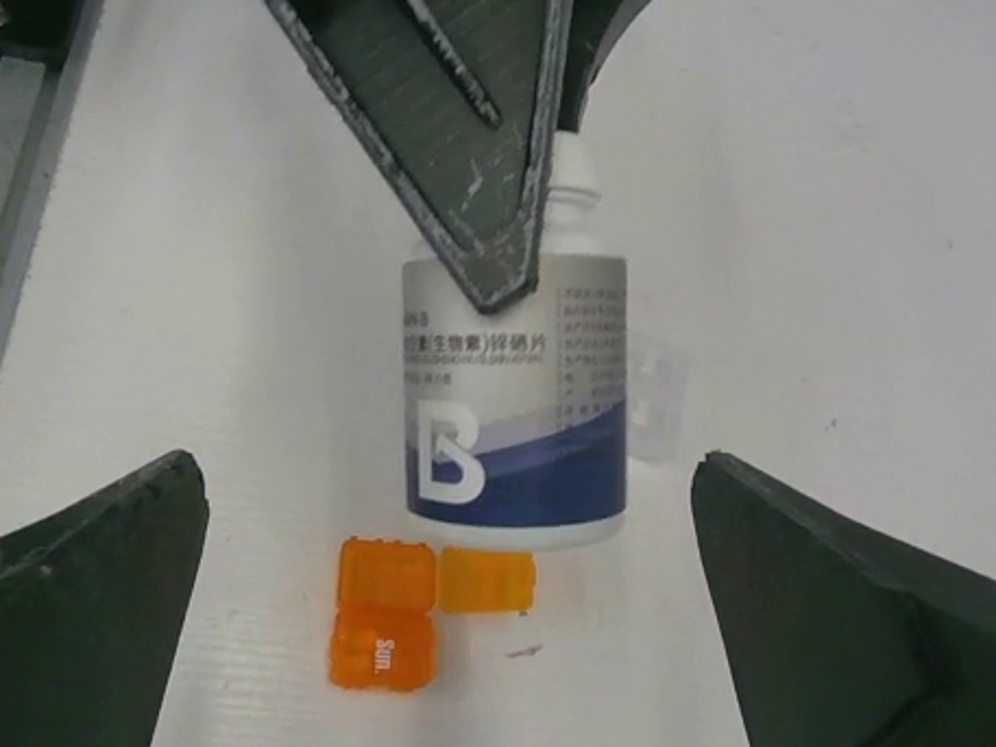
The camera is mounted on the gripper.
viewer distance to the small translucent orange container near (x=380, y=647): 32.7 cm
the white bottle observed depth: 17.1 cm
